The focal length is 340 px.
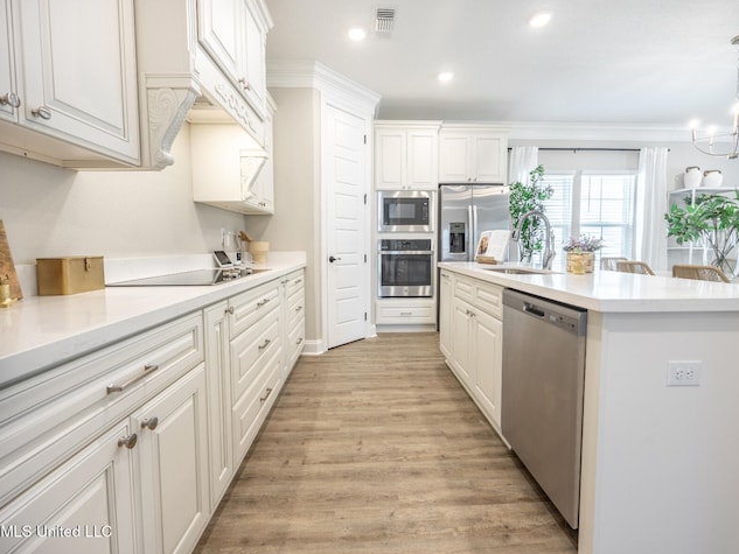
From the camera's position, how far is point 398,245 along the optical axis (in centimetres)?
431

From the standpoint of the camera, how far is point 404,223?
4305mm

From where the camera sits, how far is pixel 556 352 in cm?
125

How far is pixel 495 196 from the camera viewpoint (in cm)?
435

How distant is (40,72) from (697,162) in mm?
7439

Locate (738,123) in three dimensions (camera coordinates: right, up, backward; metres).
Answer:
(2.98, 1.25, -2.73)

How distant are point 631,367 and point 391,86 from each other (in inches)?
146

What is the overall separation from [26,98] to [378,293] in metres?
3.67

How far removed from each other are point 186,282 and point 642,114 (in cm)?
599

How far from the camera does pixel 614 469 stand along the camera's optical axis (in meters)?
1.07

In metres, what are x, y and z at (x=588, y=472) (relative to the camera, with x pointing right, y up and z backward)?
(0.71, -0.63, -1.10)

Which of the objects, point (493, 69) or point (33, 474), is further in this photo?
point (493, 69)

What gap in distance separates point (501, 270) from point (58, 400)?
2.53 metres

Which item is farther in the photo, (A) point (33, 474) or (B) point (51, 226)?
(B) point (51, 226)

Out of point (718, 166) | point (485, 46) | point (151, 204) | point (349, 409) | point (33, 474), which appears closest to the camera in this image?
point (33, 474)

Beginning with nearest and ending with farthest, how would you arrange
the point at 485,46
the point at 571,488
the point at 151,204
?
the point at 571,488 → the point at 151,204 → the point at 485,46

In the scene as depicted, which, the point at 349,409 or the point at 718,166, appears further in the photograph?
the point at 718,166

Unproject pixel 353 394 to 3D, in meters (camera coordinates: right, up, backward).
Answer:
(-0.12, -0.87, -2.50)

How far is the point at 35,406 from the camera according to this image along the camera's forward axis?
0.55 metres

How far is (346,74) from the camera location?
11.5 feet

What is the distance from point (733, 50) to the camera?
3.05 meters

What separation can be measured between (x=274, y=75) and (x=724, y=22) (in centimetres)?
377

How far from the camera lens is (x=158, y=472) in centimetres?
89
